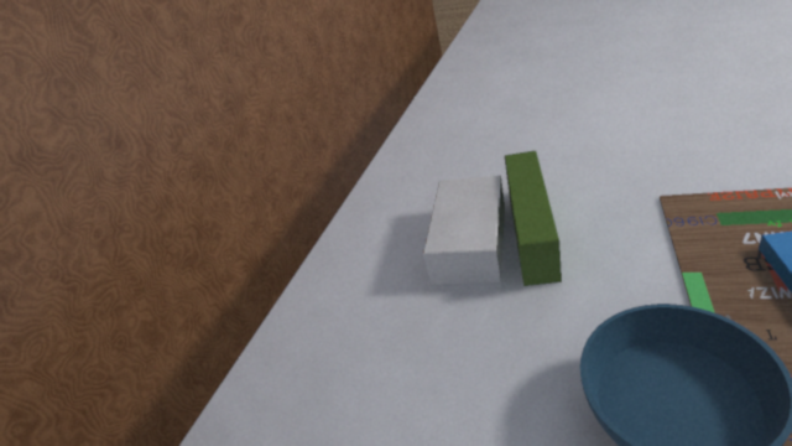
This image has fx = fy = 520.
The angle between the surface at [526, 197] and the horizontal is 0°.
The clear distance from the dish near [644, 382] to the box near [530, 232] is 6 cm.
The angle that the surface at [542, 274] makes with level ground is 90°.
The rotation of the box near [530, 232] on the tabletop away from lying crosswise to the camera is 85°.
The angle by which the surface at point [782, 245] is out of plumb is 90°.
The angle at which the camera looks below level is 36°.
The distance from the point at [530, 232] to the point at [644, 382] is 11 cm.
